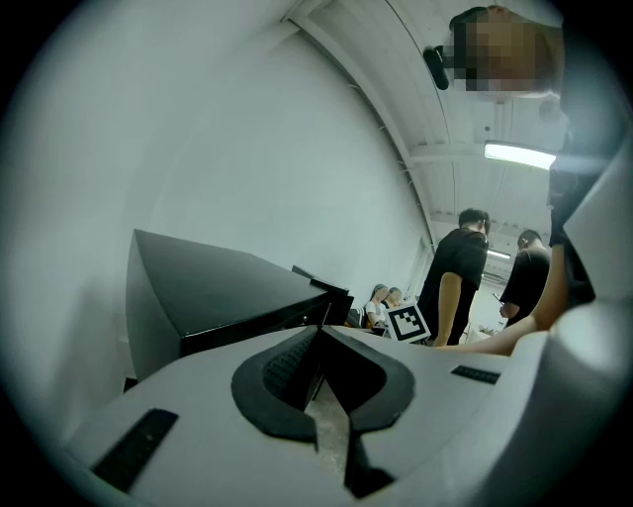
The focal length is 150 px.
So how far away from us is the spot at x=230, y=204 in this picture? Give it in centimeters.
69.1
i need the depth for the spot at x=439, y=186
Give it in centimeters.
187.2
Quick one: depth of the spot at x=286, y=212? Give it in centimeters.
90.1
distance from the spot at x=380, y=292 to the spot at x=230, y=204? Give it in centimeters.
191.5
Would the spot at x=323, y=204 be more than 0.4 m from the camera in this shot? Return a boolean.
true
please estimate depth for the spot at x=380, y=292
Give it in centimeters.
187.0
